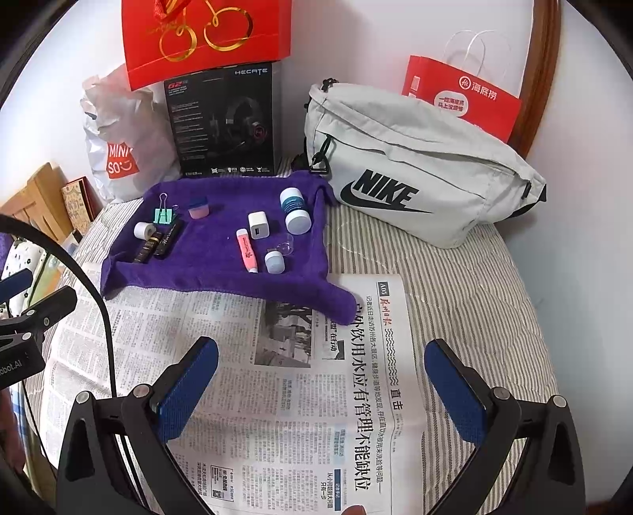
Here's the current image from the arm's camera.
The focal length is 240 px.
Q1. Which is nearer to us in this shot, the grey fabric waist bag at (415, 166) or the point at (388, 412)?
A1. The point at (388, 412) is the nearer one.

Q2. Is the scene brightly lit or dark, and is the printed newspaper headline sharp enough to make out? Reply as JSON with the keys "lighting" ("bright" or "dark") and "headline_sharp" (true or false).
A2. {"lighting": "bright", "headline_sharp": true}

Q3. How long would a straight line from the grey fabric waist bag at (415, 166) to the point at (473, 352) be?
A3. Straight line: 26.3 centimetres.

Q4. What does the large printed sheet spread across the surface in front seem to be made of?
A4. It seems to be made of newspaper.

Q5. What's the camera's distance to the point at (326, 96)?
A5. Approximately 29.0 centimetres.

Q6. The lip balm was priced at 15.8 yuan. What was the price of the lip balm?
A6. The lip balm was priced at 15.8 yuan.

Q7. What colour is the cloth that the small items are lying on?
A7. Purple

